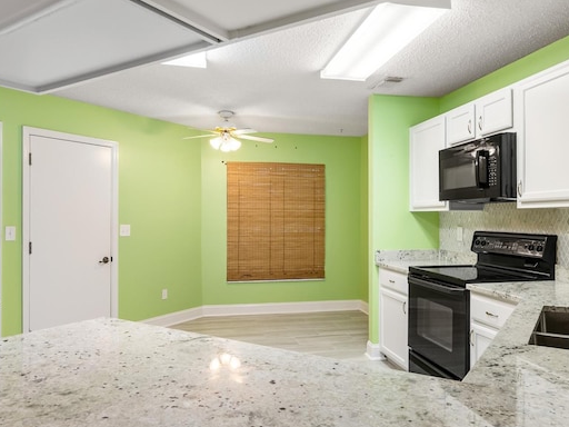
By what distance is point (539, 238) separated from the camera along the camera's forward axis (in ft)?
8.69

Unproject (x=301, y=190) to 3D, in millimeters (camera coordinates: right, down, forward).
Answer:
(250, -322, 5956)

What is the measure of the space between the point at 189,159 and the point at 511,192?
13.2 ft

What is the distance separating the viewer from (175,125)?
17.4ft

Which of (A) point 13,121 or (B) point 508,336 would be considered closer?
(B) point 508,336

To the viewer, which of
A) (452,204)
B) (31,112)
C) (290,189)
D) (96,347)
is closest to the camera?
(96,347)

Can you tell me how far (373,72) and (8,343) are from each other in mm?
2930

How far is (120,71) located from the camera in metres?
1.37

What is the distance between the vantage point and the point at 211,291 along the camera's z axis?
19.1 ft

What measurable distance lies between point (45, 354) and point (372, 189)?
320 cm

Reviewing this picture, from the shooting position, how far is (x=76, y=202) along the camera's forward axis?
4.22 m

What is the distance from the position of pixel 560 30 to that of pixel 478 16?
624 mm

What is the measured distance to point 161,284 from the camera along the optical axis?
517 centimetres

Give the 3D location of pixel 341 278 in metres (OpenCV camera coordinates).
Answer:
(0.84, 0.94, 6.05)

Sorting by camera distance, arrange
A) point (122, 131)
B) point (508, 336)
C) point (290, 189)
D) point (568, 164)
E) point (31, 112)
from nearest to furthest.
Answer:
1. point (508, 336)
2. point (568, 164)
3. point (31, 112)
4. point (122, 131)
5. point (290, 189)

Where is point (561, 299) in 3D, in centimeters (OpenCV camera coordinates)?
(131, 41, 192)

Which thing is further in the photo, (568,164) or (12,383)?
(568,164)

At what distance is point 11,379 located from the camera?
0.87m

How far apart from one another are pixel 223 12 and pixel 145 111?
3.86m

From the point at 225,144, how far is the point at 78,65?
10.2 ft

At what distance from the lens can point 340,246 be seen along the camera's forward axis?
6.06 meters

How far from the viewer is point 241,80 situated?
11.6ft
